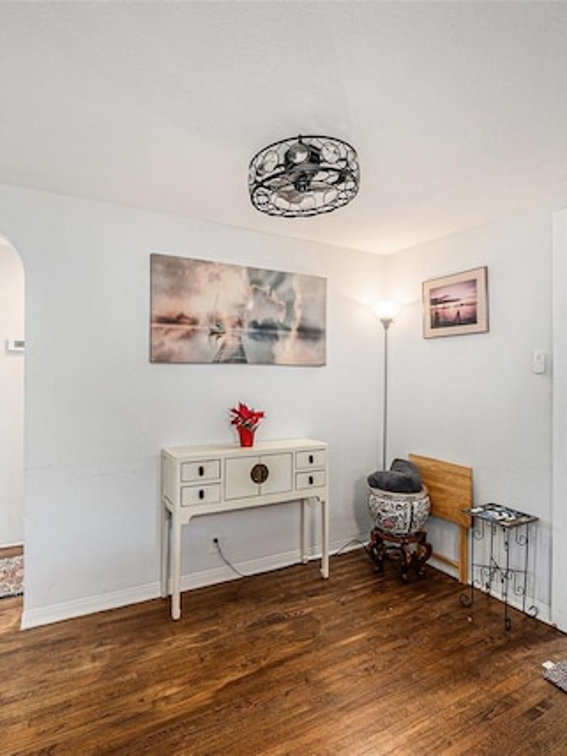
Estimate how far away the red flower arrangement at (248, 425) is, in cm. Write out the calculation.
Edge pixels: (242, 402), (242, 447)
Physical span ≈ 30.2 cm
Span in the image = 447 − 402 = 45 px
Focal length ≈ 420 px
Distance from the camera = focal length × physical span ÷ span in the image = 420 × 30.2 ÷ 45 = 281.9 cm
